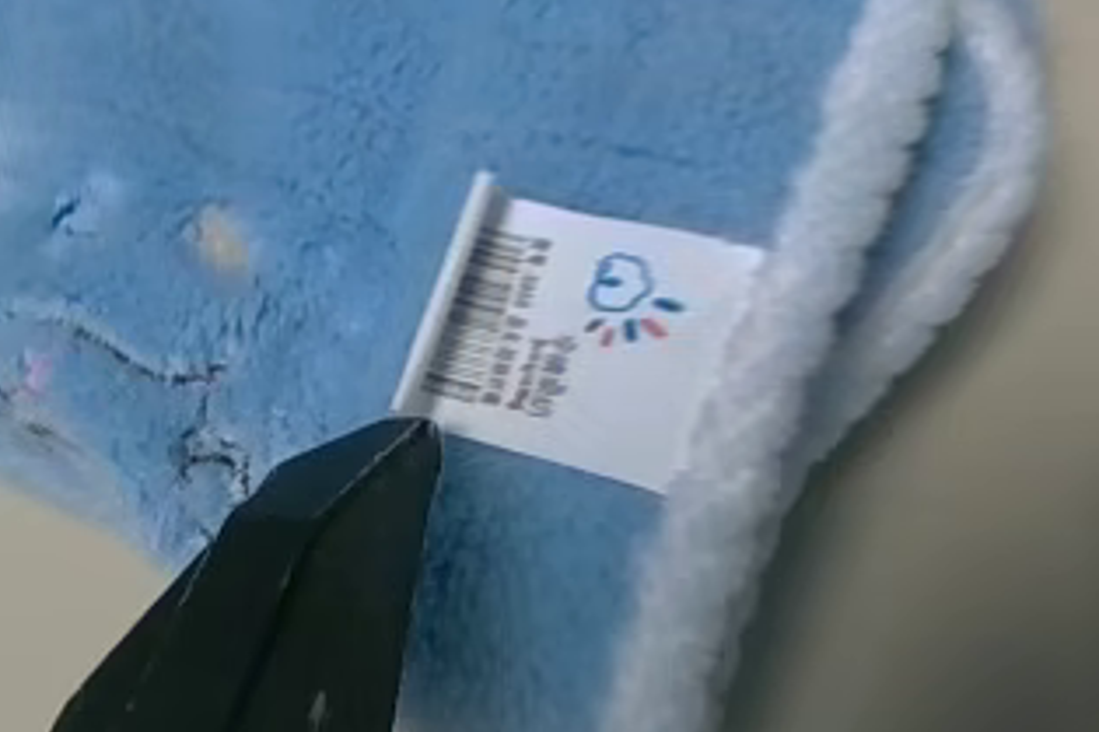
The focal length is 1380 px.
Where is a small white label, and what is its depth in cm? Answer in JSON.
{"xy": [572, 337], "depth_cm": 14.2}
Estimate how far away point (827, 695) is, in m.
0.16
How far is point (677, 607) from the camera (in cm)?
13.3
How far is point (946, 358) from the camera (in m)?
0.18
